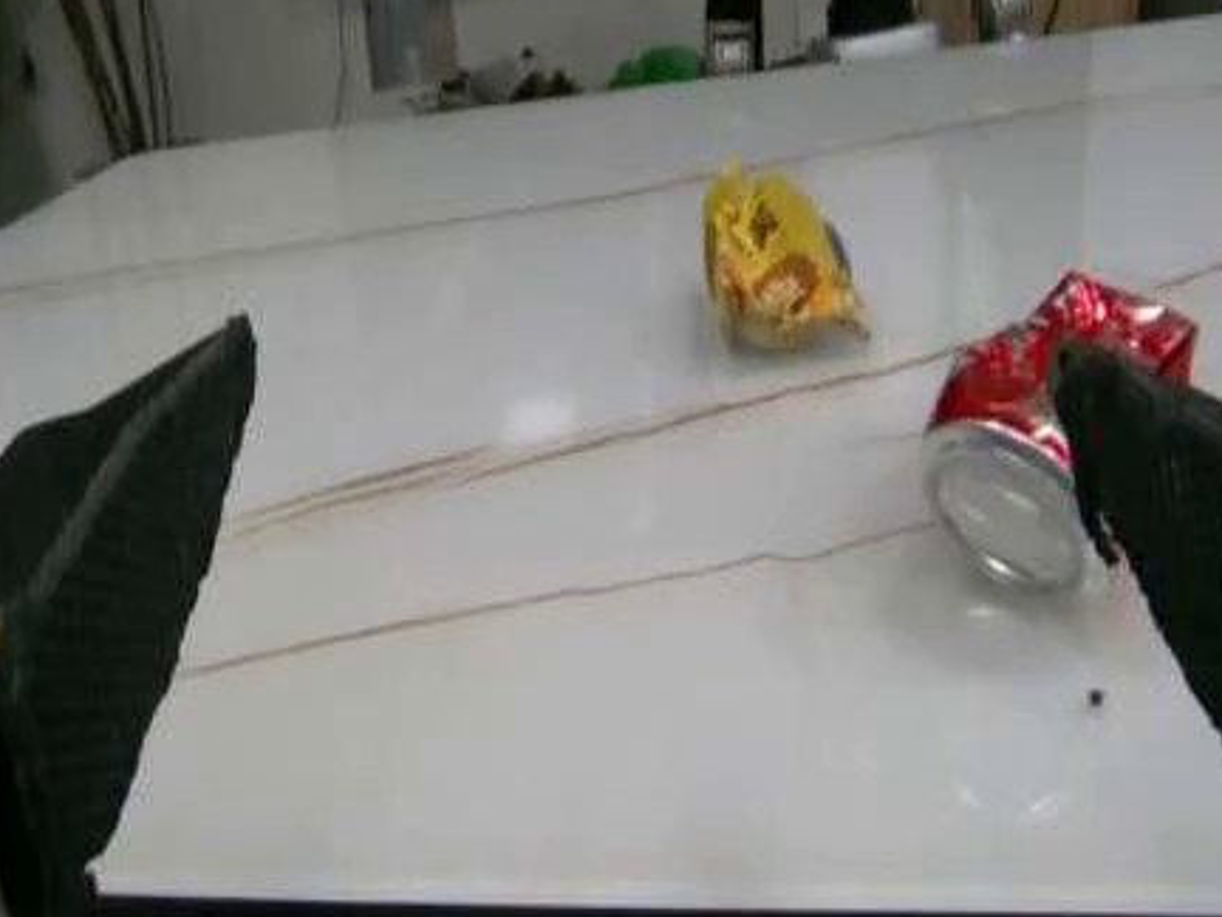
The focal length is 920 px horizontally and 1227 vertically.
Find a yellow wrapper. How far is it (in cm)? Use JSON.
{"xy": [776, 267], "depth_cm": 43.3}
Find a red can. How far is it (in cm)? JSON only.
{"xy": [997, 451], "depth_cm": 26.0}
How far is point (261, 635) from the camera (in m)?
0.325
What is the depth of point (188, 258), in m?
0.686
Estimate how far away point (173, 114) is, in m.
2.719
